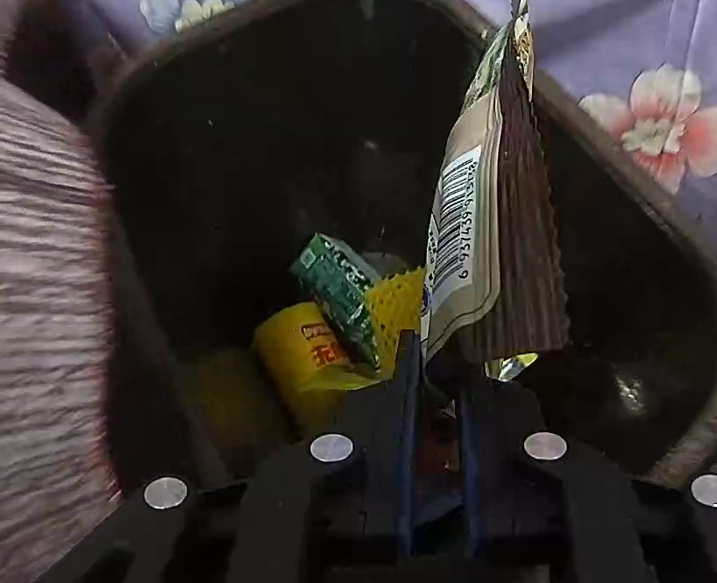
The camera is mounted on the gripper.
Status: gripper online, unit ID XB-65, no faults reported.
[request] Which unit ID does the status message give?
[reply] XB-65
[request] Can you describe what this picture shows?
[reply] A black gripper holds a brown and tan packet with a barcode over a dark bin that has green and yellow packaging inside.
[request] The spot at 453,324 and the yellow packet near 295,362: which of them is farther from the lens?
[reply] The yellow packet near 295,362 is the farther one.
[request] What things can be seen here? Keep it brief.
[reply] Gripper, dark bin, barcoded packet, green and yellow packaging, floral cloth, ribbed fabric
